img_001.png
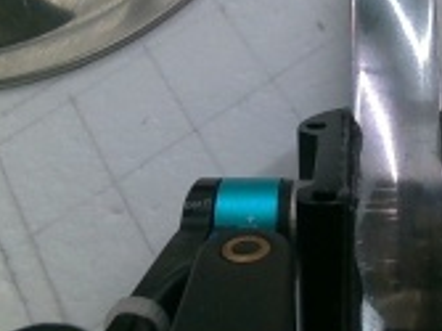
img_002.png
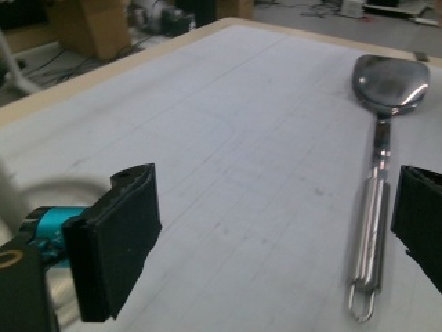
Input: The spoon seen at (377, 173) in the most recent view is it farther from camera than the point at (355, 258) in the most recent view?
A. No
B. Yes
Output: B.
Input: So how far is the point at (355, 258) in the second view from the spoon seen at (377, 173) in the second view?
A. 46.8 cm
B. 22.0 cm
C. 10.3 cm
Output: C.
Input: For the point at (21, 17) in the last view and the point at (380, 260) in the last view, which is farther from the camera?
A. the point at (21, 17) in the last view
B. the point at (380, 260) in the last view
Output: A.
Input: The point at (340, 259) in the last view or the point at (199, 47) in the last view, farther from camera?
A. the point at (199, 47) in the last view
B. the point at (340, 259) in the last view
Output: A.
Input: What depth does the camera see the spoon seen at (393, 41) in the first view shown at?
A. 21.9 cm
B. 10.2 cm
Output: B.
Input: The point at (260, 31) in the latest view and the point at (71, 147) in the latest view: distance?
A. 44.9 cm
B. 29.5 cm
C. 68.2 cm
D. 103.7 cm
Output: A.
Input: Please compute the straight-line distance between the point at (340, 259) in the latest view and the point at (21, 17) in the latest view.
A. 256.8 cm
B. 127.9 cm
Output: A.
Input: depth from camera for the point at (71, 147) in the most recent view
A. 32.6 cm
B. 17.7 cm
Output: A.
